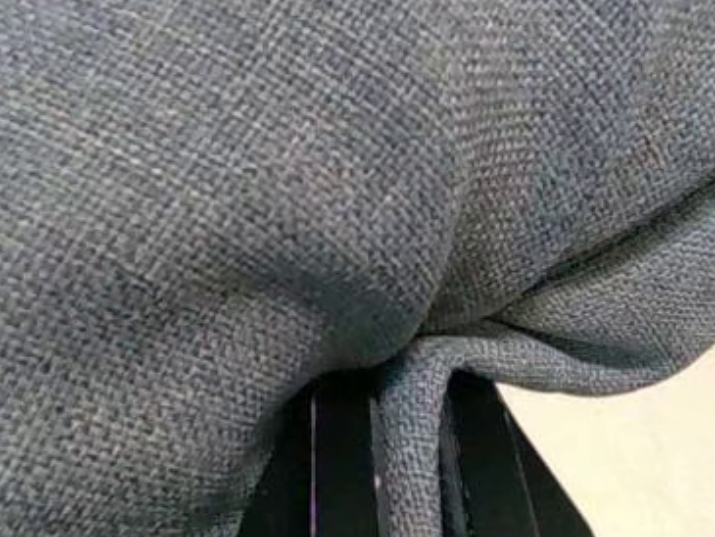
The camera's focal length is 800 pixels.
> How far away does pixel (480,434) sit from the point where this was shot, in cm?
8.0 cm
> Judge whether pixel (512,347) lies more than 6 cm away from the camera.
yes
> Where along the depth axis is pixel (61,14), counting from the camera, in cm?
6.4 cm
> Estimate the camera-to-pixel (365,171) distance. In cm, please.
6.8 cm
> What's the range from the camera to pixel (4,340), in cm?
6.1 cm
